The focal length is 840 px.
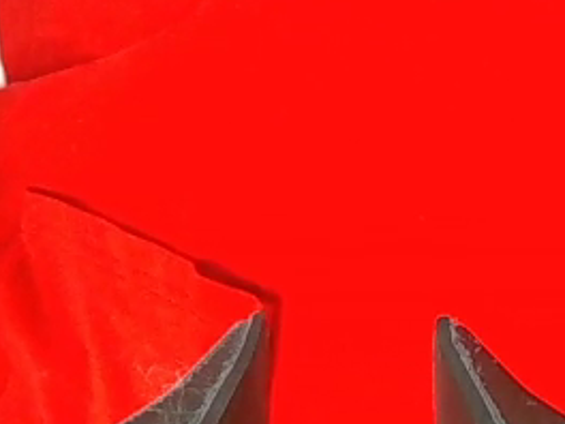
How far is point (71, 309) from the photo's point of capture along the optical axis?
388 millimetres

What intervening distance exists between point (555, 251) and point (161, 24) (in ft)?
0.632

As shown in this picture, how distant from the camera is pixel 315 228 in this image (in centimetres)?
30.3

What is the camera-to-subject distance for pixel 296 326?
307 millimetres

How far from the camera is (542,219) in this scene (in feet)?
0.813

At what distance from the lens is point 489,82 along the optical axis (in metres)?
0.260

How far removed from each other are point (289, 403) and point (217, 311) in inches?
1.86

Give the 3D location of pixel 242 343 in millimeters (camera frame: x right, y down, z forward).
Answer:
(-6, 21, 134)

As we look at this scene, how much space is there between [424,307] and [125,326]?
148 mm

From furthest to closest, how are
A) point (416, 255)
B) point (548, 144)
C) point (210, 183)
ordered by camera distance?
1. point (210, 183)
2. point (416, 255)
3. point (548, 144)

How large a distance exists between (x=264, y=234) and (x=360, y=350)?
59 millimetres

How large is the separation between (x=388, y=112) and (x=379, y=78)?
0.041 ft

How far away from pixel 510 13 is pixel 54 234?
23.5cm

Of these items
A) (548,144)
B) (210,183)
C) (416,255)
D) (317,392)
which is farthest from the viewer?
(210,183)

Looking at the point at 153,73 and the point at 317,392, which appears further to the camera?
the point at 153,73

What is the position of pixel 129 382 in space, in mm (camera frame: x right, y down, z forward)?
(-65, 73, 365)

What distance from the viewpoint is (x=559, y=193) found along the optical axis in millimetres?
244

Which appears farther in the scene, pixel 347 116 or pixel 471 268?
pixel 347 116

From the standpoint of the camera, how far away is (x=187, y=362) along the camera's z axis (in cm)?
34.3

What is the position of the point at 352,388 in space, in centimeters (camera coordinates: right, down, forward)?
(2.5, 6.2, 29.2)

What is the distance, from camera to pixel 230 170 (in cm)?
32.9

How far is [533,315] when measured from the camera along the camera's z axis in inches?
9.81
